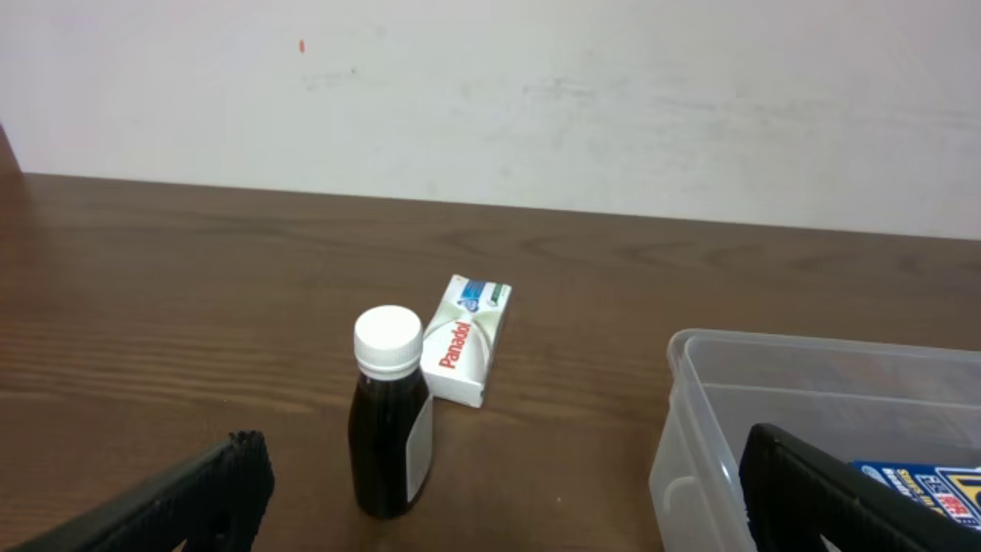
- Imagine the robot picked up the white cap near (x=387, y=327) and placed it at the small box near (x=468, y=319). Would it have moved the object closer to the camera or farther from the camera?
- farther
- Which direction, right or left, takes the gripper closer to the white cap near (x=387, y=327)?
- left
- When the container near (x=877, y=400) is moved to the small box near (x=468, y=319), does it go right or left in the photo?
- left
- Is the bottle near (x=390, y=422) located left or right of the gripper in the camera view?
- left
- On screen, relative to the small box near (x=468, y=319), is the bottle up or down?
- down
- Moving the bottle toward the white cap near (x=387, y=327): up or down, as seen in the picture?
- up
